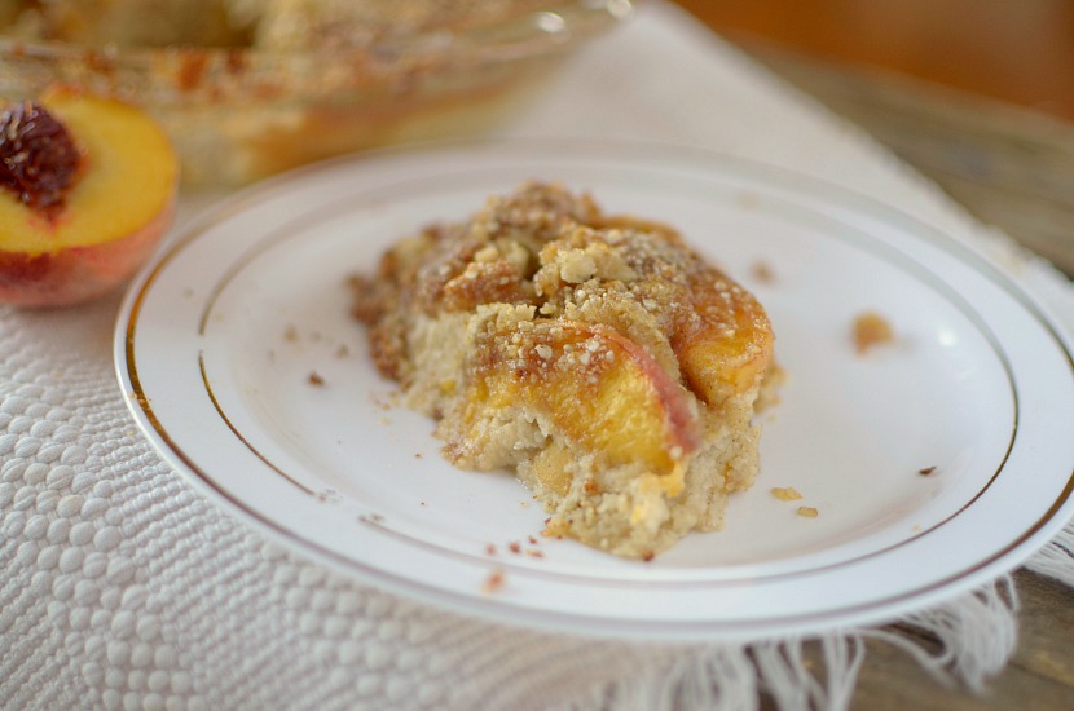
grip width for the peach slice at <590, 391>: 0.9 in
